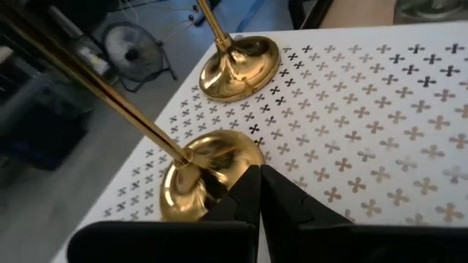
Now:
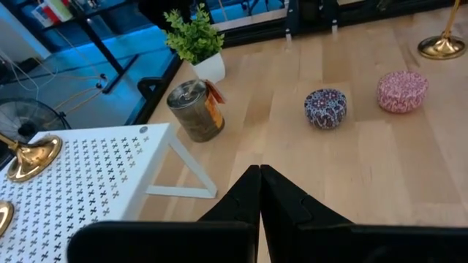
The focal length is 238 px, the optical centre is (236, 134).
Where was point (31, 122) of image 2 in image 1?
[135, 48]
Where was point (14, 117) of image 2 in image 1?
[123, 42]
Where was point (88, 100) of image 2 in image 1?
[180, 32]
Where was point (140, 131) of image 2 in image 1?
out of view
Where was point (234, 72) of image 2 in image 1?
out of view
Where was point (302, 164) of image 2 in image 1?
out of view
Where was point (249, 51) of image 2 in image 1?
out of view
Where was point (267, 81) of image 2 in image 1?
out of view
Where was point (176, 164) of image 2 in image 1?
hidden
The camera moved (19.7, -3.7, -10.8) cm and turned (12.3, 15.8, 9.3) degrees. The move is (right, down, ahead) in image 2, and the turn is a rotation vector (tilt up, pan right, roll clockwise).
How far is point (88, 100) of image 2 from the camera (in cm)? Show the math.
In image 1: (180, 32)
Lens distortion: small
Corrected for the turn = (180, 32) rotated by (-12.3, -15.8, -9.3) degrees = (97, 96)
Shift in x = 97 - 88 = 9 px, too small to triangulate
Depth ≈ 283.2 cm
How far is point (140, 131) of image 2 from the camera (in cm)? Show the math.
In image 1: out of view, so can't triangulate
Depth ≈ 26.6 cm
